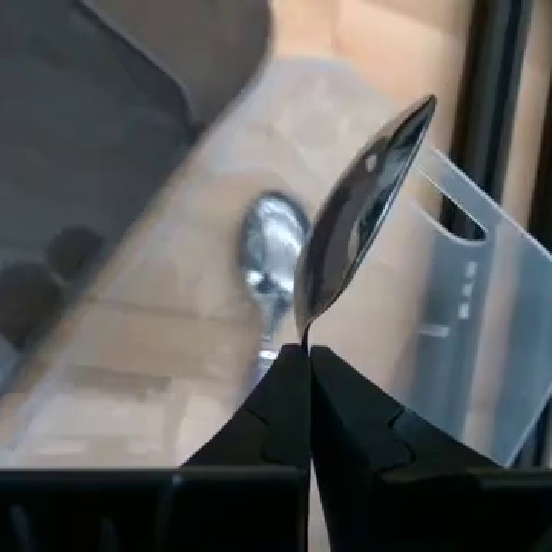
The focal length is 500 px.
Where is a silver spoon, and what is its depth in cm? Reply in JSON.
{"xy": [353, 213], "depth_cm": 10.5}
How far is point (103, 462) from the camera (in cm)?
20.4
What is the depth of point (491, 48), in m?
0.240
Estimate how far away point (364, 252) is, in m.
0.104
